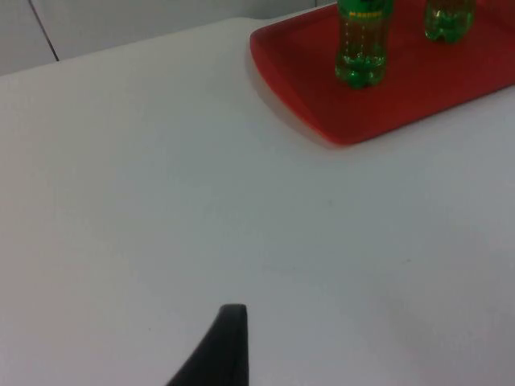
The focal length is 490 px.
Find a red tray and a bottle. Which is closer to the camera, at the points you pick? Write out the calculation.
Red tray: pixel (431, 76), depth ≈ 61.8 cm
Bottle: pixel (364, 18), depth ≈ 53.6 cm
Depths: 53.6 < 61.8
Closer to the camera: bottle
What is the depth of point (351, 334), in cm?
41.5
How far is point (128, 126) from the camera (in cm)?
61.0
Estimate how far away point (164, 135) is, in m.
0.595
